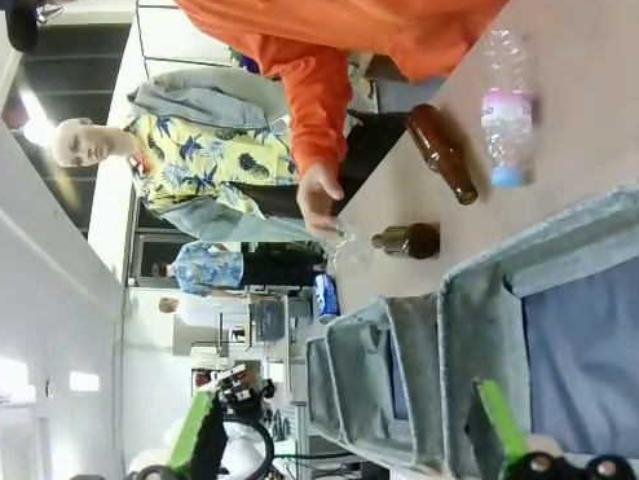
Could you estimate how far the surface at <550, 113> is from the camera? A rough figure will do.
0.42 meters
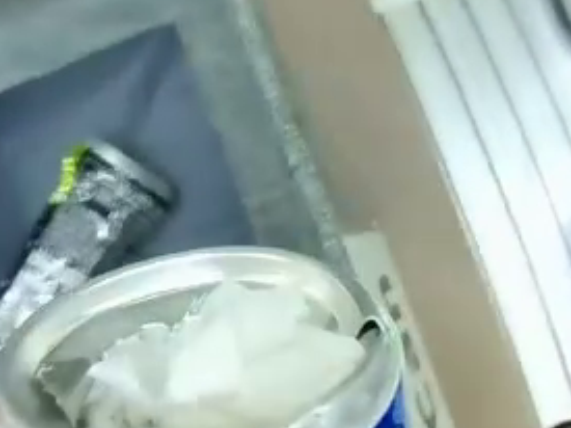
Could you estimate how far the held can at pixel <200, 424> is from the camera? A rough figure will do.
0.09 meters
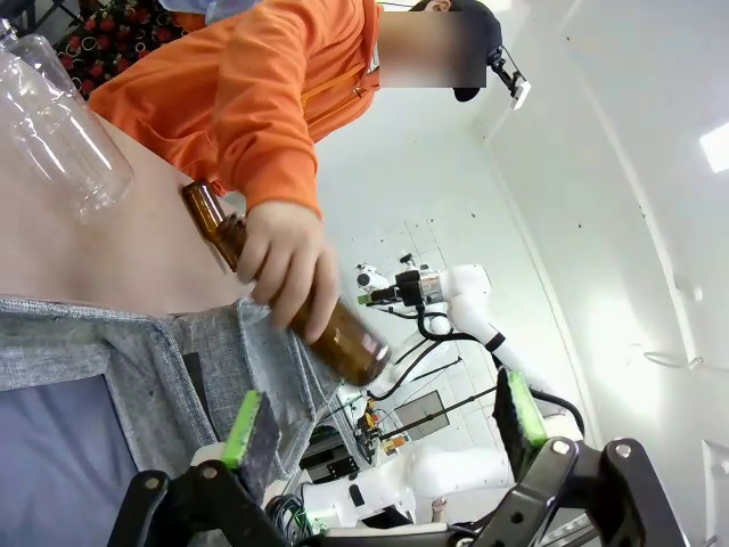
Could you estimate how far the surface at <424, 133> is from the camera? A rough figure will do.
3.59 meters
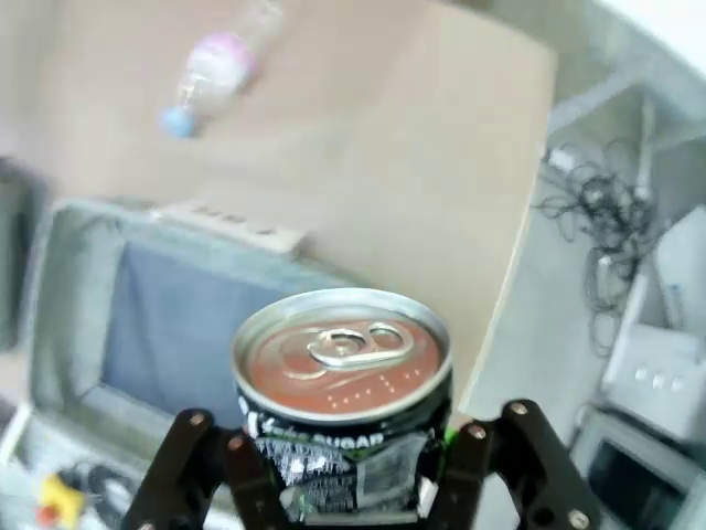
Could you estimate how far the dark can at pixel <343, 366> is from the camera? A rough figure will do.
0.11 meters
